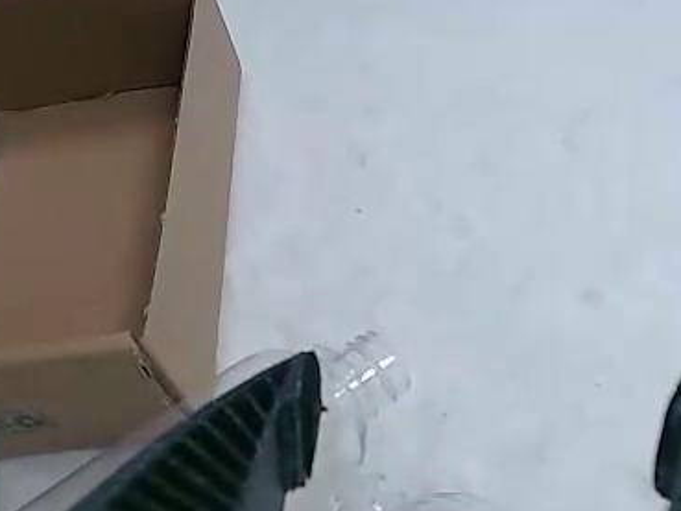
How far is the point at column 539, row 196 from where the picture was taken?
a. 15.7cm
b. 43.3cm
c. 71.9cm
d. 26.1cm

d. 26.1cm

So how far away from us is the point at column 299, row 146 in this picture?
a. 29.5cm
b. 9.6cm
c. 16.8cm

a. 29.5cm

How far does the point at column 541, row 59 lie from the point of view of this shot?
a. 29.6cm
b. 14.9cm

a. 29.6cm

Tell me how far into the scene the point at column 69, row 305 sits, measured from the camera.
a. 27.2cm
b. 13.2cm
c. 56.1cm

a. 27.2cm

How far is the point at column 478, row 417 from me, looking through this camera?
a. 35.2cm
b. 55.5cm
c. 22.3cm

c. 22.3cm

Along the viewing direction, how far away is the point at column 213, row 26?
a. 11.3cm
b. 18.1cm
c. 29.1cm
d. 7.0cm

c. 29.1cm

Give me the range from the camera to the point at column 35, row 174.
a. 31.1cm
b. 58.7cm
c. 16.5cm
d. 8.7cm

a. 31.1cm

